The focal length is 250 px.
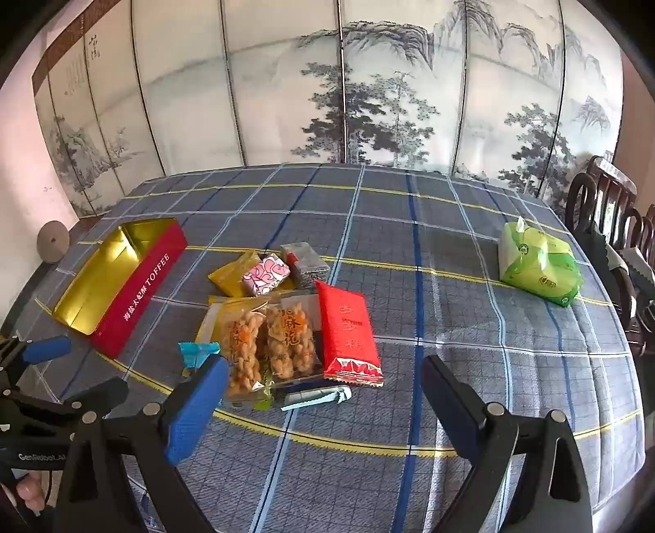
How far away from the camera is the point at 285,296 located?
0.811ft

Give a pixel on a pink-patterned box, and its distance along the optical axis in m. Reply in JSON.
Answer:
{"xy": [266, 279], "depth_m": 0.259}

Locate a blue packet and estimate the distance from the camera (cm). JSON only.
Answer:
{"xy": [196, 352], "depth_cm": 19.6}

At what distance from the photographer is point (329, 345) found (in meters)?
0.202

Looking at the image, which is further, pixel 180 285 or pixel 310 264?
pixel 180 285

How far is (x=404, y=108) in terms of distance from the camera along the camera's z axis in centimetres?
76.8

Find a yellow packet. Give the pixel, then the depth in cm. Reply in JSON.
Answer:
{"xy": [233, 274], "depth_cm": 29.0}

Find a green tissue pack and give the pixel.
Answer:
[540,267]

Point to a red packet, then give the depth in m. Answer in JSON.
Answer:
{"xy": [348, 335], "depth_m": 0.215}

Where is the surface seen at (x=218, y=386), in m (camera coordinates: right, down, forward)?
(-0.043, 0.043, 0.092)

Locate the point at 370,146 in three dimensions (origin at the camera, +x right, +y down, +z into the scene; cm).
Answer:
(19.6, -56.0, 90.9)

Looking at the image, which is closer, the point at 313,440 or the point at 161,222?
the point at 313,440

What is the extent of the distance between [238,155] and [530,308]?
4.033 feet

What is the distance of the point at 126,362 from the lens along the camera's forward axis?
0.224 metres

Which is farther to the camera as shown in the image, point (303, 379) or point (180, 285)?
point (180, 285)

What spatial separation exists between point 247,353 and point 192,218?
35.6cm

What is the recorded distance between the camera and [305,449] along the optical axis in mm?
171

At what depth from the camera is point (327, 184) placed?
48.4 cm

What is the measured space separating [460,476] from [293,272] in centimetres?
26.7

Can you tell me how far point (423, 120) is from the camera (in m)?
0.794

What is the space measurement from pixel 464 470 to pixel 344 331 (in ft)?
0.550

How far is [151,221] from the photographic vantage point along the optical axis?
35.7 centimetres

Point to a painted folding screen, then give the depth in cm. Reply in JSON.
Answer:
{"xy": [327, 102], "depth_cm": 79.2}
